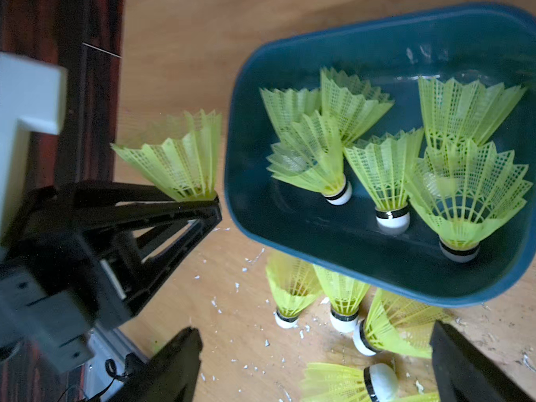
- Relative to the gripper, how far over to the left or right is the shuttlecock seen at x=382, y=158? Reply in plain English.
- Measured left/right from the fingertips, the shuttlecock seen at x=382, y=158 sits 5.1 cm right.
- How far into the scene is the shuttlecock seen at x=382, y=158, counting from the camera? Reply in plain English.
- The shuttlecock seen at x=382, y=158 lies at roughly 18.5 cm from the camera.
